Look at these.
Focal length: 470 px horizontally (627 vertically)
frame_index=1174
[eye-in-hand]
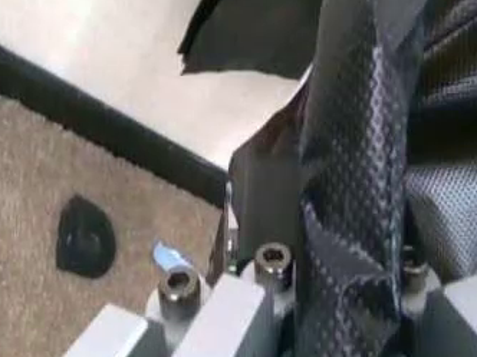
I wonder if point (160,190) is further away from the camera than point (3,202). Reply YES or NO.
YES
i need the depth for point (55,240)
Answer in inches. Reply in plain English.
Point (55,240) sits 18.3 in from the camera.
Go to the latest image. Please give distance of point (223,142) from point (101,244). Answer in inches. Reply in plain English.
The distance from point (223,142) to point (101,244) is 5.9 in.
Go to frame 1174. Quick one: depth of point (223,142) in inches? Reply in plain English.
Relative to the camera, point (223,142) sits at a depth of 20.5 in.
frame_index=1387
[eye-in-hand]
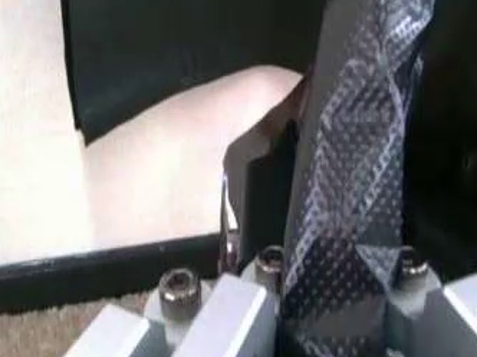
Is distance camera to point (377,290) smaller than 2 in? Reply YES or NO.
NO
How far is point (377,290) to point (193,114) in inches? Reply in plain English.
Point (377,290) and point (193,114) are 13.6 in apart.
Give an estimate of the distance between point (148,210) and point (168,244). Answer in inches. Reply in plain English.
A straight line from point (148,210) to point (168,244) would be 1.8 in long.
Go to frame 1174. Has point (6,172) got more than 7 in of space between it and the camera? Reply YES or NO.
YES
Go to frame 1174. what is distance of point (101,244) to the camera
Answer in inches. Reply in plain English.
From where the picture was taken, point (101,244) is about 19.3 in away.
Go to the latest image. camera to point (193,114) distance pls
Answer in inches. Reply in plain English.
The camera is separated from point (193,114) by 16.6 in.
